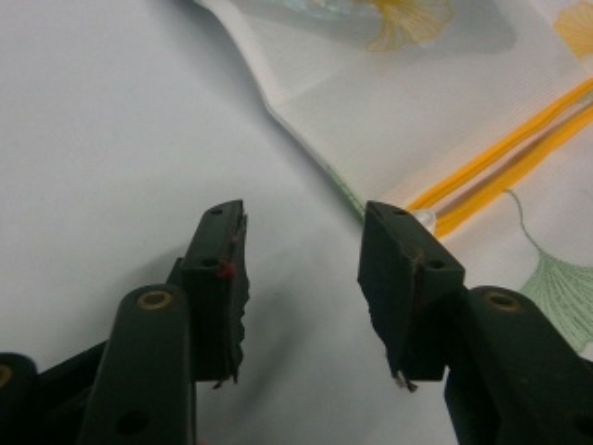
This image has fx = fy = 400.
How far is the surface at 32,193 from me, looking through this camera?
A. 0.127 m
B. 0.069 m
A.
0.3 m — is the surface at 302,84 closer than that to the camera?
A. Yes
B. No
A.
Please determine whether the surface at 569,177 is closer to the camera than the surface at 573,89.
A. Yes
B. No
A.
Please tell me the depth of the surface at 410,80 as seen from the camera.
A. 0.372 m
B. 0.763 m
C. 0.088 m
D. 0.181 m
D.
Depth estimate for the surface at 358,25, please.
A. 0.358 m
B. 0.187 m
B.
Roughly how far is the surface at 573,89 from the surface at 69,355 in the actual scene?
A. 0.239 m
B. 0.066 m
C. 0.126 m
A.
